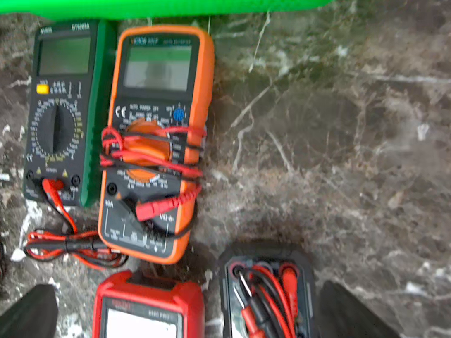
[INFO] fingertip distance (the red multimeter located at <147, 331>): 0.13m
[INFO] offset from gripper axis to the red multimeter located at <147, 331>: 0.03m left, 0.11m down
